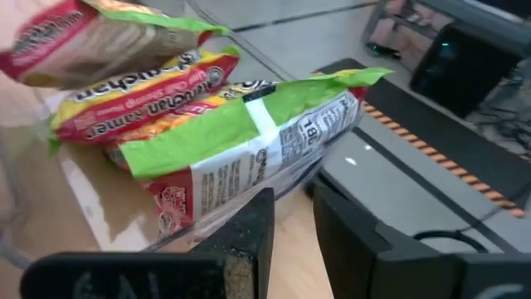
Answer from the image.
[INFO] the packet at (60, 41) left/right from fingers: Left by 0.155 m.
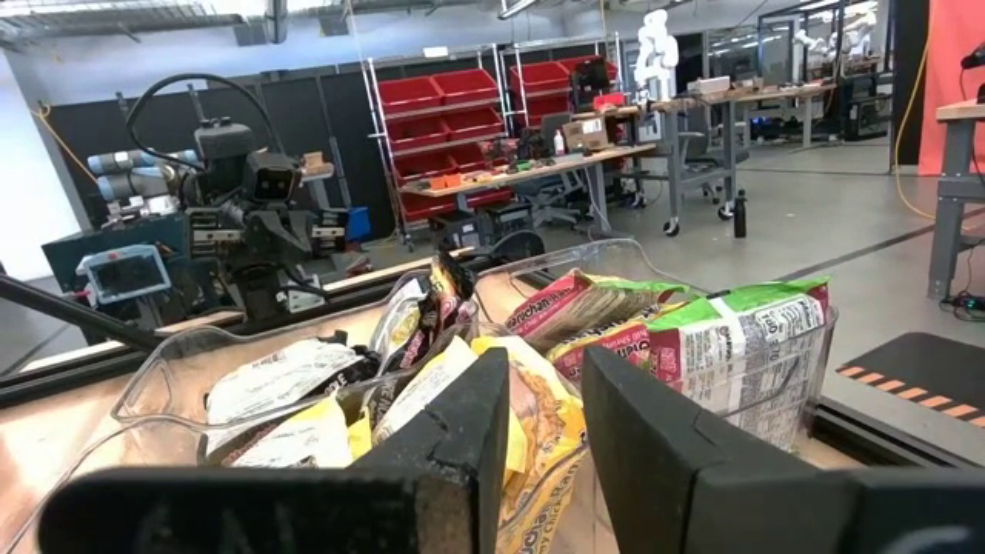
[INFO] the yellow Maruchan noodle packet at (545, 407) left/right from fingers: Right by 0.014 m.
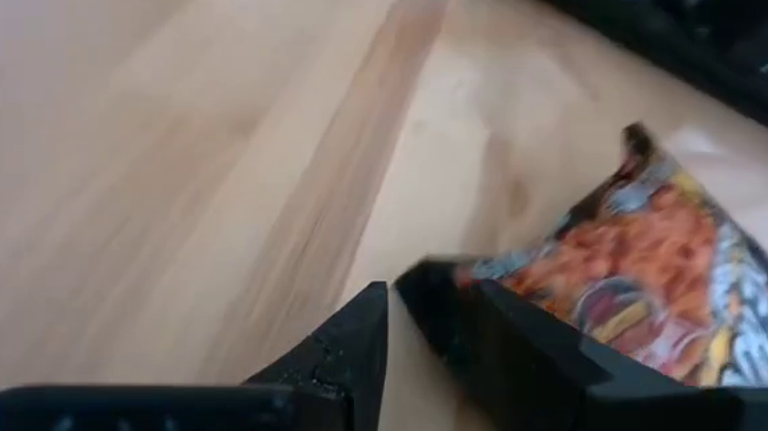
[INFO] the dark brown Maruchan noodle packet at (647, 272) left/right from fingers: Right by 0.064 m.
